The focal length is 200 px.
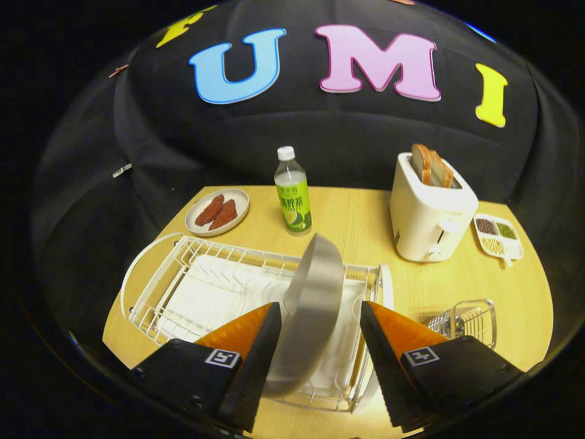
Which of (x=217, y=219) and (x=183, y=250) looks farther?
(x=217, y=219)

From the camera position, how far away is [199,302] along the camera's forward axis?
321 millimetres

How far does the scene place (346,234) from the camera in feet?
1.394

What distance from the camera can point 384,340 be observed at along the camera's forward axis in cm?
7.8

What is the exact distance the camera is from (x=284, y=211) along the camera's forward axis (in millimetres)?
399

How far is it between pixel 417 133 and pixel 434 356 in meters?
0.602

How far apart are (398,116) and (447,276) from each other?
1.567ft

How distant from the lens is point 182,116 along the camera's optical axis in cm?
52.3

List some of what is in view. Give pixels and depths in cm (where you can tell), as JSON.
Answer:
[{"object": "white dish rack", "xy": [196, 286], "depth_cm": 34.9}, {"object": "grey plate", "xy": [313, 311]}]

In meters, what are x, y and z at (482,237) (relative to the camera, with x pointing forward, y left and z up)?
(0.310, -0.443, -0.044)

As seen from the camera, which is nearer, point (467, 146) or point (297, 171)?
point (297, 171)

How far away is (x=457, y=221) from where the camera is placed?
0.234m

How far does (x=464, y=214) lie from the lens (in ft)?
0.738

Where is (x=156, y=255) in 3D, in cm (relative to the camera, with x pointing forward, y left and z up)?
(45.3, 38.3, -10.6)

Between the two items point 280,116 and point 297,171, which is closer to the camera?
point 297,171

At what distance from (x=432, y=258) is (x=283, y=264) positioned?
0.917 feet

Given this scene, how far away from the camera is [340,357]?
0.212 meters

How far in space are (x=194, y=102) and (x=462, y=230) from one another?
2.638 ft
